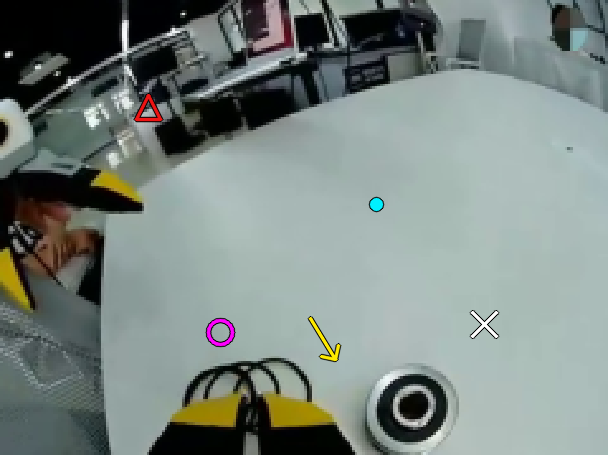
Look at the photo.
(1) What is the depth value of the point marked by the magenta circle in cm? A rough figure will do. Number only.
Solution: 17
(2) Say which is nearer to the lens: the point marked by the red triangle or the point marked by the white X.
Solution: point marked by the white X
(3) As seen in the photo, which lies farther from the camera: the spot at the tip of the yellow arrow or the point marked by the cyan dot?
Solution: point marked by the cyan dot
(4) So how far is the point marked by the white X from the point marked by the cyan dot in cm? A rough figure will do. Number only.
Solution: 14
